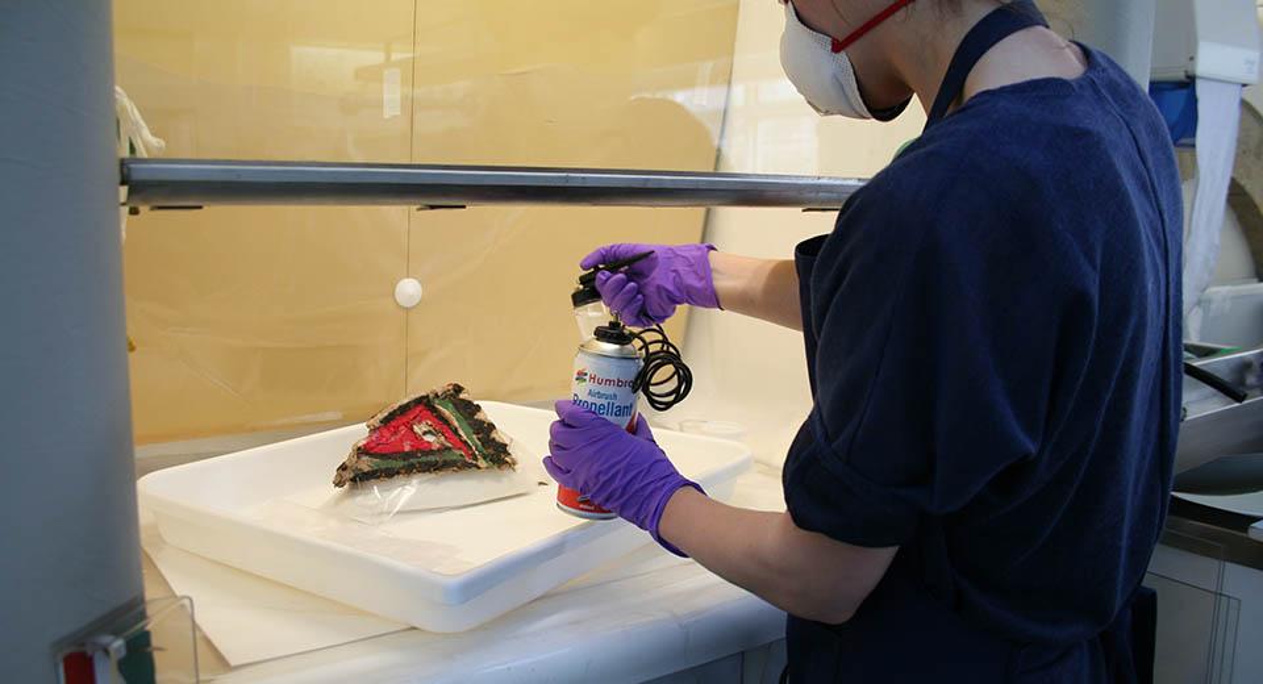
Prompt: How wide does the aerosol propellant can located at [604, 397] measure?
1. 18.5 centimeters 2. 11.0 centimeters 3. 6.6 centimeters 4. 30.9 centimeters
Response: 3.

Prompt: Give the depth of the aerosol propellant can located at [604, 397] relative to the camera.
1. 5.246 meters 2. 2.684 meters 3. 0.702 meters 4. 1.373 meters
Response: 4.

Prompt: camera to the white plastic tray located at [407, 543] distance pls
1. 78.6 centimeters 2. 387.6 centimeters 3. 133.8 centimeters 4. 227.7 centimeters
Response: 3.

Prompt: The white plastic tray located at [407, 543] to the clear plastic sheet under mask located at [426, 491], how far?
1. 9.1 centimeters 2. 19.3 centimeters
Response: 2.

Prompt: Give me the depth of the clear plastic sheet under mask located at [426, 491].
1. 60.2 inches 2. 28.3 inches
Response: 1.

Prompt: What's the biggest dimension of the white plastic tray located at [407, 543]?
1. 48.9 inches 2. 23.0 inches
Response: 2.

